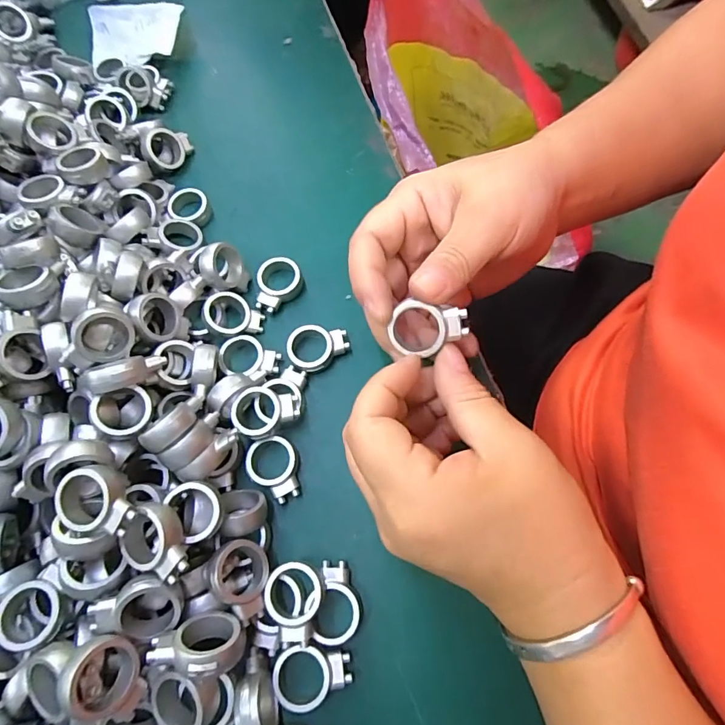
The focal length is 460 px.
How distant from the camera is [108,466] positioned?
19.5 cm

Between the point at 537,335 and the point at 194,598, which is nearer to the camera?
the point at 194,598

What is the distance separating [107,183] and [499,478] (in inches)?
10.66

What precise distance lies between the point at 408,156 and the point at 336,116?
18.5cm

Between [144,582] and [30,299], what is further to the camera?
[30,299]

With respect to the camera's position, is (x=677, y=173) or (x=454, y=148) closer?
(x=677, y=173)

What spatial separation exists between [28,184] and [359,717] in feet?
1.06

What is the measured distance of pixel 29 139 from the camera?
0.26 metres

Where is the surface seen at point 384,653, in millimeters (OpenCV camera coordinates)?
(10, 134, 210)

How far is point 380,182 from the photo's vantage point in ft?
0.98

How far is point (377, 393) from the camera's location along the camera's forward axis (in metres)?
0.18

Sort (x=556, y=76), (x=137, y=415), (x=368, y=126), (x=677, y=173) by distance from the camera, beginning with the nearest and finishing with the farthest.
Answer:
(x=137, y=415), (x=677, y=173), (x=368, y=126), (x=556, y=76)

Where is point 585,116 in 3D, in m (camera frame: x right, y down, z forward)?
(0.112, -0.124, 0.229)

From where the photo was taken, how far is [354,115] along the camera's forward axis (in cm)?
32.3

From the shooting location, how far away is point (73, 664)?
0.546ft

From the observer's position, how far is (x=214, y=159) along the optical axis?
12.52 inches

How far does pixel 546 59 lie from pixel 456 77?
941mm

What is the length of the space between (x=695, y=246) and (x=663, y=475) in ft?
0.33

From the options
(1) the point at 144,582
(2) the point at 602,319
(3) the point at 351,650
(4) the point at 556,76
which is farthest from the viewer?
(4) the point at 556,76

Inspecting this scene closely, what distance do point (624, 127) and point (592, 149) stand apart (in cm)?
2.4

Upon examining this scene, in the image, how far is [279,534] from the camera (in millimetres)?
227

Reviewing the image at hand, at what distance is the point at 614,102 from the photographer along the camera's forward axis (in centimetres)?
23.2

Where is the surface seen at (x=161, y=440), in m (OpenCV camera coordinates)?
(-0.091, 0.035, 0.206)
